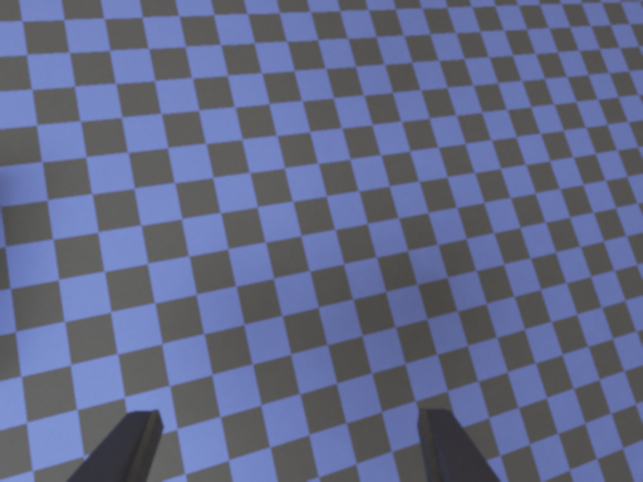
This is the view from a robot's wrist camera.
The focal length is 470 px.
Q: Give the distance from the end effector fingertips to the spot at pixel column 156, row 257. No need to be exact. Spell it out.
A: Fourteen centimetres.
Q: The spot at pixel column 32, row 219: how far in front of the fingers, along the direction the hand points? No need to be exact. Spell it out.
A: Eleven centimetres.
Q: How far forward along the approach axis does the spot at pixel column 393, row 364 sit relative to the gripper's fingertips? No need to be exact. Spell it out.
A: Ten centimetres.
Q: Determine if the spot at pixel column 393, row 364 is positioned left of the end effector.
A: No.
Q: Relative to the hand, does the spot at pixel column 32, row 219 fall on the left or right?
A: Left.
